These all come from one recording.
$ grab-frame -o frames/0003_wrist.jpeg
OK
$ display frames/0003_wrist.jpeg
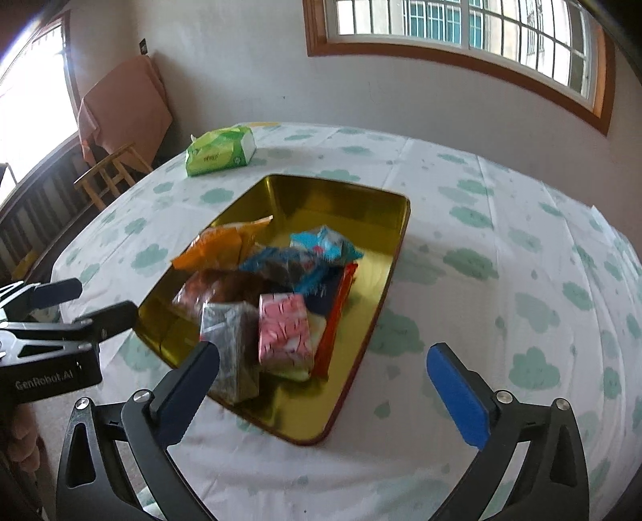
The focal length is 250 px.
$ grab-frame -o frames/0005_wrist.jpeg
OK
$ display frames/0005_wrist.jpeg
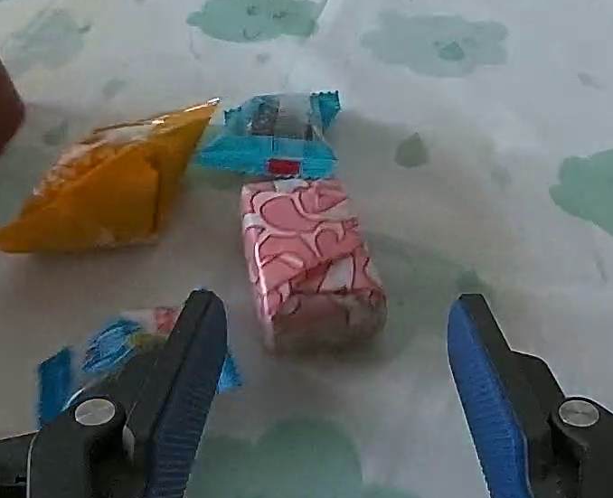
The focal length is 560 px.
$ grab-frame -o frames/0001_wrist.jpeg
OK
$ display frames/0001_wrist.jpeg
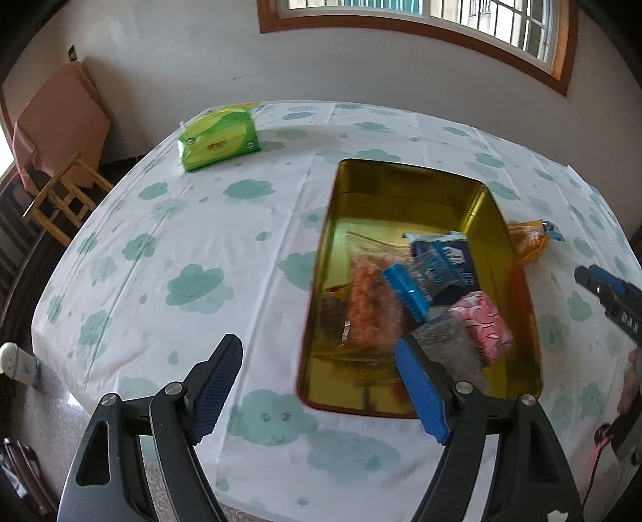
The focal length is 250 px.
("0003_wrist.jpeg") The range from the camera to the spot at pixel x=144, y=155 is 153 centimeters.
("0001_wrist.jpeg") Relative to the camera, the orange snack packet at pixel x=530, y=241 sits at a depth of 21 centimeters.
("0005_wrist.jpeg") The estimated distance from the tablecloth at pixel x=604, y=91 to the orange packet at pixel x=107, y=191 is 20 centimeters.
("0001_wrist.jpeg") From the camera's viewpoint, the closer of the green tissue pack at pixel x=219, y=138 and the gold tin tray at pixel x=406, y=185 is the gold tin tray.
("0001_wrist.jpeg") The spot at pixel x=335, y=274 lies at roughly 22 centimeters from the camera.
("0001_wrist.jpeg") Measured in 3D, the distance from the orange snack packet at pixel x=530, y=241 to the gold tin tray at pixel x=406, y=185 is 17 centimeters.
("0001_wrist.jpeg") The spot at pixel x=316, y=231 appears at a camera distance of 25 centimeters.
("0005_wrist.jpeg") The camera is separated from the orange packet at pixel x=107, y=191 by 16 centimeters.
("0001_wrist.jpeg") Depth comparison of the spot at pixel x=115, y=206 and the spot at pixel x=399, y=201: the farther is the spot at pixel x=115, y=206.
